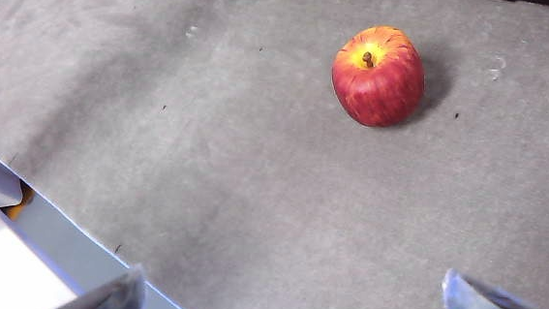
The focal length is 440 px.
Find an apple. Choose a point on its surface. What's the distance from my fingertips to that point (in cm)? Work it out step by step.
Where the fingertips would meet: at (297, 281), depth ≈ 13.4 cm
Apple: at (378, 72), depth ≈ 31.9 cm
Ahead = object depth - fingertip depth = 31.9 - 13.4 = 18.5 cm
Right of the fingertips ≈ 5.8 cm
Down from the fingertips ≈ -11.7 cm
Total distance = sqrt(ahead^2 + right^2 + down^2) = sqrt(18.5^2 + 5.8^2 + (-11.7)^2) = 22.6 cm
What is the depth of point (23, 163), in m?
0.516
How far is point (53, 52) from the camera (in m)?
0.581
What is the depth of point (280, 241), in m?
0.367
